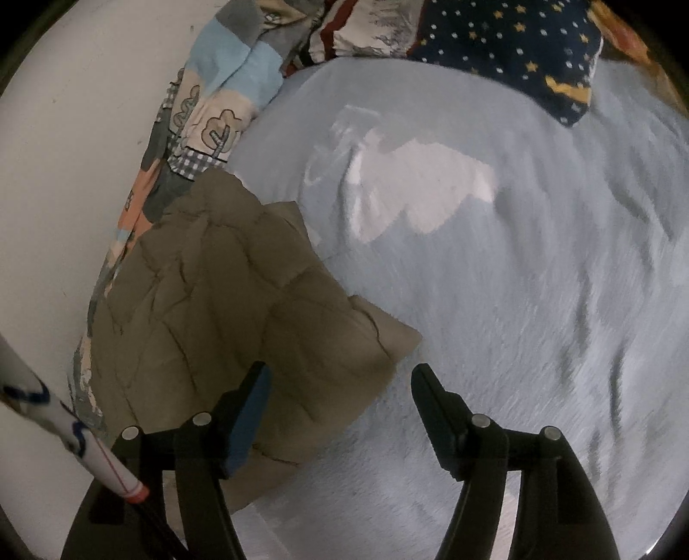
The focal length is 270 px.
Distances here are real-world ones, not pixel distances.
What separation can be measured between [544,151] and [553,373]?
6.53 inches

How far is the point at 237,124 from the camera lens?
398 mm

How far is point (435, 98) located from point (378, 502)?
0.36 meters

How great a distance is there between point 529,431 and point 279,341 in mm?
149

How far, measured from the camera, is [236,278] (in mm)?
152

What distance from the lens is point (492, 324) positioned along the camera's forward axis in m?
0.14

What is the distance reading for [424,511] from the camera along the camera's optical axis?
0.389ft

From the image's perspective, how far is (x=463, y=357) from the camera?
14.1 cm

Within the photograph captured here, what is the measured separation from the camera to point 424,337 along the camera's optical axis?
6.23 inches

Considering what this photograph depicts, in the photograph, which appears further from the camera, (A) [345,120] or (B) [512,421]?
(A) [345,120]

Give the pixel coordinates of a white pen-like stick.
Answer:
[65, 422]

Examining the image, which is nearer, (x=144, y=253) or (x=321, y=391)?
(x=321, y=391)

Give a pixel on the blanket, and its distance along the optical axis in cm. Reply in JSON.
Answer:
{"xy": [215, 95], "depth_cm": 34.8}

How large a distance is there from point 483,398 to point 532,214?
123mm

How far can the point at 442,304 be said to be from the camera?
15.7 centimetres

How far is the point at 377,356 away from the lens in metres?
0.13

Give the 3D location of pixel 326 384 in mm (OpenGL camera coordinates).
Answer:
(-6, -43, -126)

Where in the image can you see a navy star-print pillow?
(517,52)

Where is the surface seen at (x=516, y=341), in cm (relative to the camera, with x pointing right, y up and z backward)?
(10.0, -2.6, -12.5)

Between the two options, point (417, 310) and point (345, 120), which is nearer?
point (417, 310)
